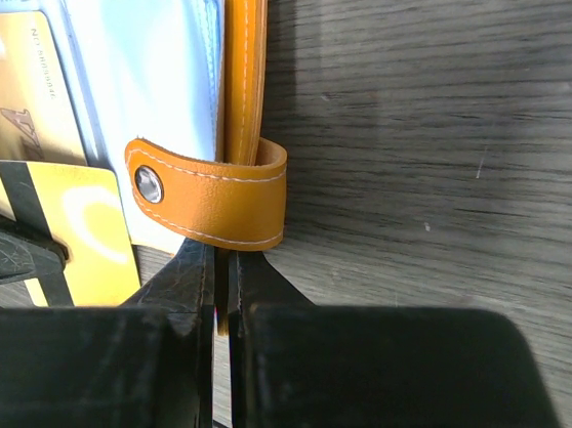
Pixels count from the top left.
In which direction and by how much should the end effector translate sideways to align with the yellow dark-striped credit card seen at (84, 233)?
(A) right by 5.8 cm (B) left by 5.8 cm
B
Give the horizontal offset in the image from the fingertips to the gold card seen at (14, 90).
(A) left by 7.9 cm (B) right by 7.9 cm
A
In the direction the gripper is pointing, how far off is the yellow dark-striped credit card seen at (84, 233)?
1.7 cm.
